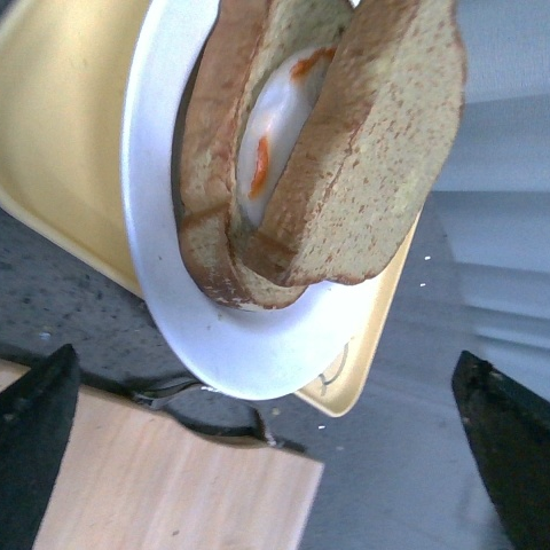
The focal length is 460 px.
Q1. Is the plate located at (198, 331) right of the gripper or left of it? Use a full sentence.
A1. With the gripper as reference, the plate located at (198, 331) sits to the left.

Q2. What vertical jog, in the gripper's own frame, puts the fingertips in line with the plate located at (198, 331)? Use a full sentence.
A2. In gripper coordinates, the vertical correction needed to align with the plate located at (198, 331) is 0.036 m down.

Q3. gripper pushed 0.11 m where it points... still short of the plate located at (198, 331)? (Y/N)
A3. N

